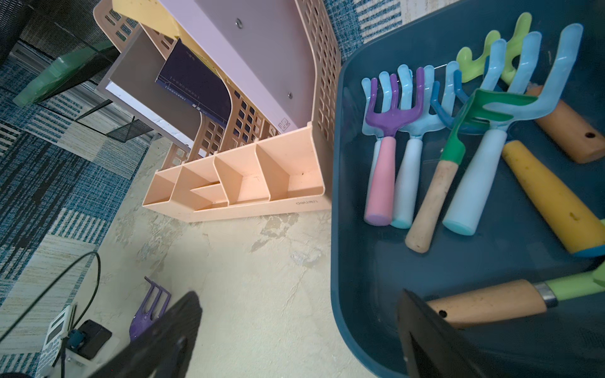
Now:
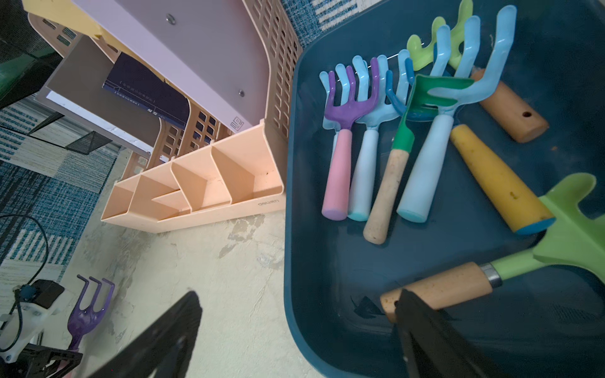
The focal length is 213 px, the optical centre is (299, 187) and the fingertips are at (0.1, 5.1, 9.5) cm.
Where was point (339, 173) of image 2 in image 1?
[383, 179]
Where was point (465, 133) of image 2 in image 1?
[519, 149]
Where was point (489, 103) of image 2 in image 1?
[546, 121]
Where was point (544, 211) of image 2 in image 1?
out of view
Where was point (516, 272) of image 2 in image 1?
[573, 294]
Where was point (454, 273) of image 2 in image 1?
[505, 289]
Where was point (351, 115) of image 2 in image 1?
[394, 122]
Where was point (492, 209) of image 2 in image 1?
[545, 229]
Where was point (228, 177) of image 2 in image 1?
[268, 175]
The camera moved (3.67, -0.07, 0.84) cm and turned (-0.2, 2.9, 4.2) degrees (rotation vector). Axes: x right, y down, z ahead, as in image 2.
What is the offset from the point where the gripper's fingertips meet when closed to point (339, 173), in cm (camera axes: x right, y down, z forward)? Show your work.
In image 1: (383, 179)
Lens distortion: small
With the camera's turn undone = (383, 179) rotated by (0.2, -2.9, -4.2) degrees = (370, 173)
Parallax in x = 370 - 339 = 31 px
Pixels from centre = 370 - 299 = 71 px
Depth = (focal length * move right - pixels from centre * move ahead) / parallax = (213 * 3.67 - 71 * 0.84) / 31 = (781.71 - 59.64) / 31 = 722.07 / 31 = 23.3 cm
Right of the camera = (x - centre x) * depth / focal length = (339 - 299) * 23.3 / 213 = 4.4 cm
Down from the camera = (y - centre y) * depth / focal length = (173 - 187) * 23.3 / 213 = -1.5 cm
From the fingertips = (right, down, depth) - fingertips = (4.4, -1.5, 23.3) - (0.1, 5.1, 9.5) = (4.3, -6.6, 13.8) cm
Between the fingers? no
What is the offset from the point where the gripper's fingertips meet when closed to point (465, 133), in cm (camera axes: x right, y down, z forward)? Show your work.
In image 1: (519, 149)
Lens distortion: small
With the camera's turn undone = (519, 149) rotated by (0.2, -2.9, -4.2) degrees = (495, 135)
Parallax in x = 495 - 465 = 30 px
Pixels from centre = 495 - 299 = 196 px
Depth = (focal length * move right - pixels from centre * move ahead) / parallax = (213 * 3.67 - 196 * 0.84) / 30 = (781.71 - 164.64) / 30 = 617.07 / 30 = 20.6 cm
Right of the camera: about 16.2 cm
Down from the camera: about -4.9 cm
From the fingertips = (right, down, depth) - fingertips = (16.2, -4.9, 20.6) - (0.1, 5.1, 9.5) = (16.1, -10.0, 11.1) cm
Between the fingers? no
